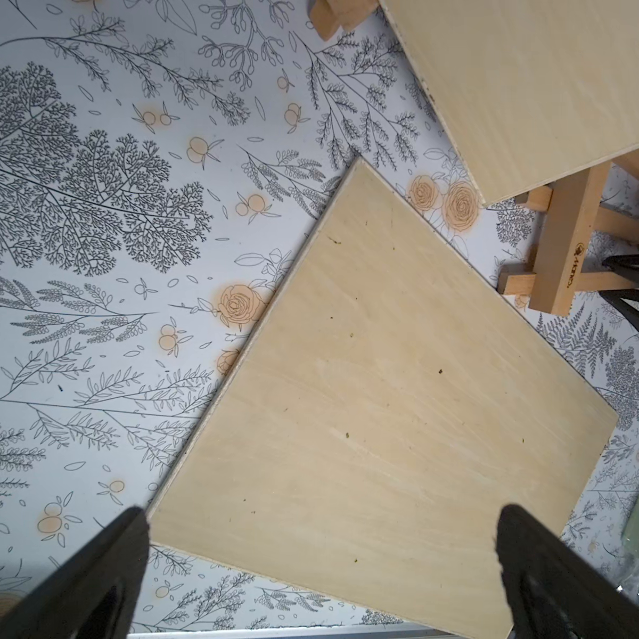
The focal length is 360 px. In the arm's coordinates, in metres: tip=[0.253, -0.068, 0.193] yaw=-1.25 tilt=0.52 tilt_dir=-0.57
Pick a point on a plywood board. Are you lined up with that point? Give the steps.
Plywood board: pixel (400, 411)
Going straight down, the gripper lands at: (217, 357)
Offset right in the picture ≈ 0.152 m
Offset up in the picture ≈ -0.059 m
Picture right, in the arm's axes = (cos(yaw), sin(yaw)) = (cos(-1.25), sin(-1.25)) = (0.315, -0.949)
Picture up, in the arm's axes = (-sin(yaw), cos(yaw)) = (0.949, 0.315)
Move = offset right × picture right + offset up × picture up = 0.152 × (0.315, -0.949) + (-0.059) × (0.949, 0.315) = (-0.008, -0.163) m
Goal = tip + move = (0.253, -0.068) + (-0.008, -0.163) = (0.245, -0.231) m
Length of the move = √((-0.008)² + (-0.163)²) = 0.163 m
Lined up (within 0.02 m)? 0.163 ≥ 0.02, so no
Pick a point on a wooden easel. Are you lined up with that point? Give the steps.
Wooden easel: pixel (571, 201)
Going straight down, the gripper lands at: (217, 357)
Offset right in the picture ≈ 0.295 m
Offset up in the picture ≈ 0.111 m
Picture right, in the arm's axes = (cos(yaw), sin(yaw)) = (cos(-1.25), sin(-1.25)) = (0.315, -0.949)
Picture up, in the arm's axes = (-sin(yaw), cos(yaw)) = (0.949, 0.315)
Move = offset right × picture right + offset up × picture up = 0.295 × (0.315, -0.949) + 0.111 × (0.949, 0.315) = (0.198, -0.245) m
Goal = tip + move = (0.253, -0.068) + (0.198, -0.245) = (0.451, -0.313) m
Length of the move = √(0.198² + (-0.245)²) = 0.315 m
Lined up (within 0.02 m)? 0.315 ≥ 0.02, so no
